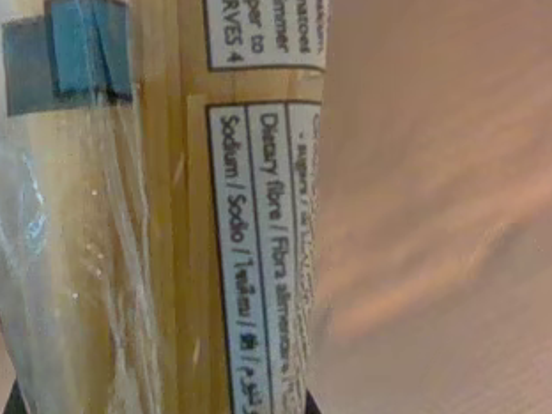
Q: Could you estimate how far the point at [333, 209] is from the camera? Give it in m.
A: 0.350
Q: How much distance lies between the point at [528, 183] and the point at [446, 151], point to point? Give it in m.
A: 0.051
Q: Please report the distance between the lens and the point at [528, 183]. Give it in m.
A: 0.367
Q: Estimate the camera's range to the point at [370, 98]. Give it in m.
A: 0.362
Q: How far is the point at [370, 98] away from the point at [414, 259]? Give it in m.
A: 0.100
